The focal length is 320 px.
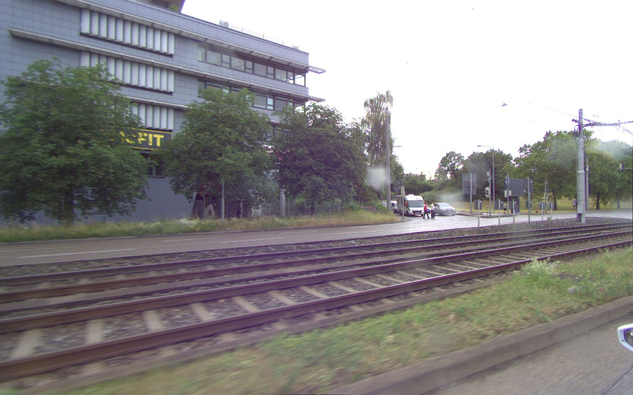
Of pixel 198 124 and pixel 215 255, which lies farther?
pixel 198 124

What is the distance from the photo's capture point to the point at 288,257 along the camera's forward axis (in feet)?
31.0

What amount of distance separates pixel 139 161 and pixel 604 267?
21.3 meters

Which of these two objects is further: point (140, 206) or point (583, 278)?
point (140, 206)

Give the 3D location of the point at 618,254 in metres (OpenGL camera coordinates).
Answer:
(6.96, -1.21, -7.53)

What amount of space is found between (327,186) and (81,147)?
16.2 metres

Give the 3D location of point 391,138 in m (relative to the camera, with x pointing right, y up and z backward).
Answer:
(10.55, 8.54, -46.89)

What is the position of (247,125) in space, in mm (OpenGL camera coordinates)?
(-5266, 5277, -23907)

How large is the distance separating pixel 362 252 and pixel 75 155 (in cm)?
1533

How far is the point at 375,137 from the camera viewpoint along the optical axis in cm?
4647

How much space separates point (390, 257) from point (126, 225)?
47.8 ft

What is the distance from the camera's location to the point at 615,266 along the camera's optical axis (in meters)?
6.12

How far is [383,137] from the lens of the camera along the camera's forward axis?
4536cm

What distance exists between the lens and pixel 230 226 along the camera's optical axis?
20.1 meters

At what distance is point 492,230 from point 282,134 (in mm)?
18173

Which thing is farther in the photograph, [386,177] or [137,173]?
[386,177]

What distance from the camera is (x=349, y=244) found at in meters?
11.3

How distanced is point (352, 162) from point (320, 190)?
4.03 m

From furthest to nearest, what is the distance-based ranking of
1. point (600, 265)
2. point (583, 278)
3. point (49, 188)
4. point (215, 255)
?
point (49, 188) → point (215, 255) → point (600, 265) → point (583, 278)

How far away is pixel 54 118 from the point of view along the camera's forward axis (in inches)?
687

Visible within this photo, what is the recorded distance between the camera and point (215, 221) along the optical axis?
19.9 m

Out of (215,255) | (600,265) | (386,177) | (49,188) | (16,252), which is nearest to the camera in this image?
(600,265)

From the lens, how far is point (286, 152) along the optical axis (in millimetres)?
31542
